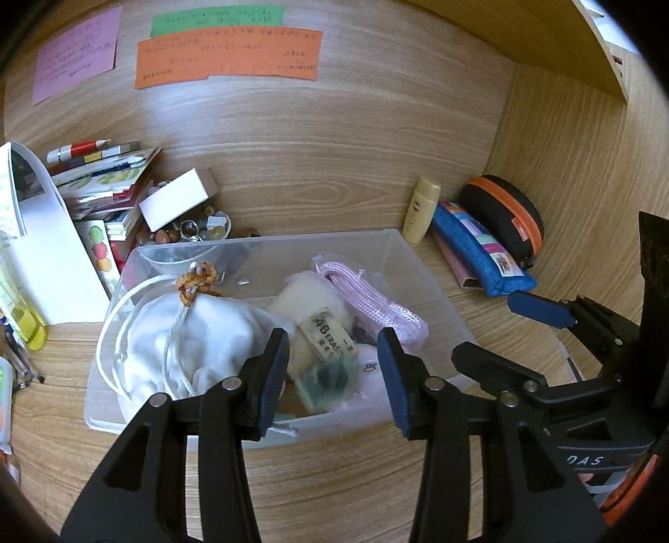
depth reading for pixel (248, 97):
22.2 centimeters
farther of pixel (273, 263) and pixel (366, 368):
pixel (273, 263)
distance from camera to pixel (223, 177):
27.3 centimeters
